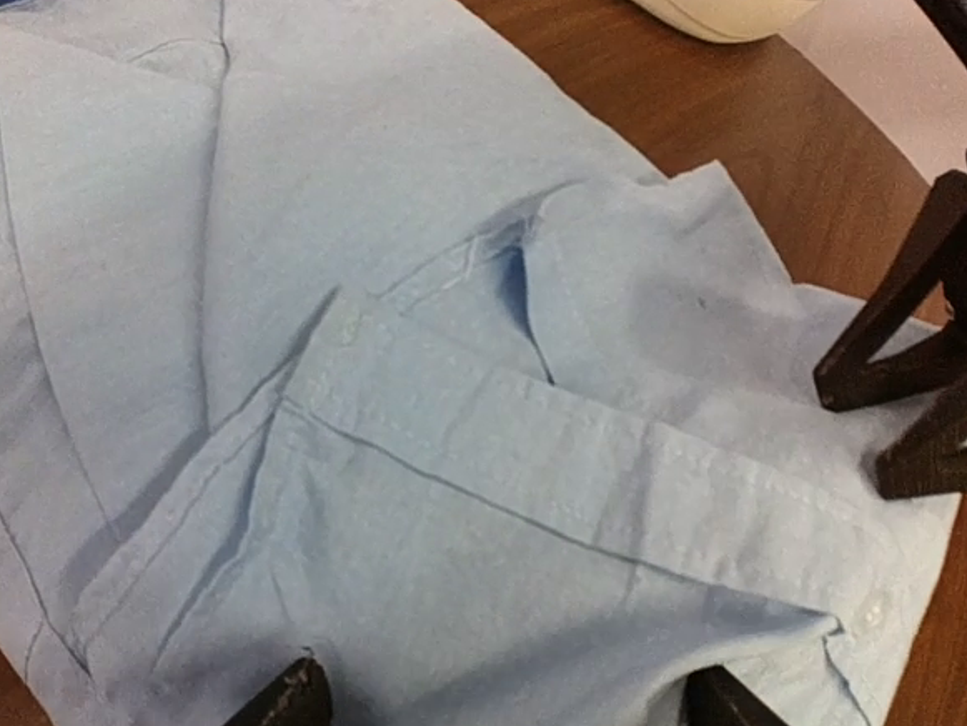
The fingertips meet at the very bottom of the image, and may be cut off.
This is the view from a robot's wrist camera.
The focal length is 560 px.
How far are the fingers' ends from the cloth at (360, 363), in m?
Around 0.073 metres.

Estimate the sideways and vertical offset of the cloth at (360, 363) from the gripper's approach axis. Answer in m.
Left by 0.032 metres and up by 0.047 metres.

